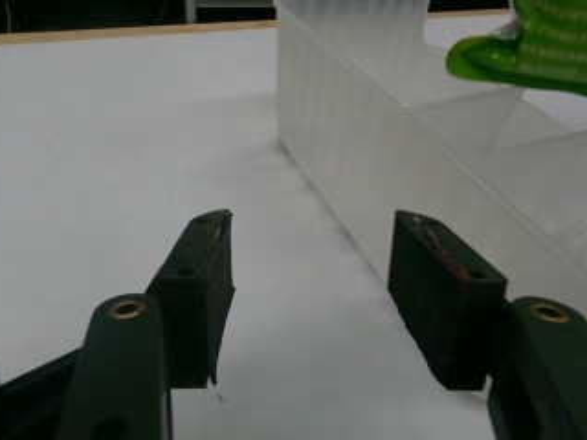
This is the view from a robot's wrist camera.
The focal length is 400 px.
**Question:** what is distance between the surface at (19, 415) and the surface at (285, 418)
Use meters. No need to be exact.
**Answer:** 0.12 m

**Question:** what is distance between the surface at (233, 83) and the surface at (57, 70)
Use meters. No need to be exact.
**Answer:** 0.15 m

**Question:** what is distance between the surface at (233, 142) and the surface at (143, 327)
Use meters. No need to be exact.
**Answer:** 0.23 m

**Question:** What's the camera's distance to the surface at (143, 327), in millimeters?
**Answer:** 63 mm

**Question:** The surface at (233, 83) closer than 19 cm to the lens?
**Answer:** No

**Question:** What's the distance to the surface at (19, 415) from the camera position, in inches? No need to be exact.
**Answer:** 2 in

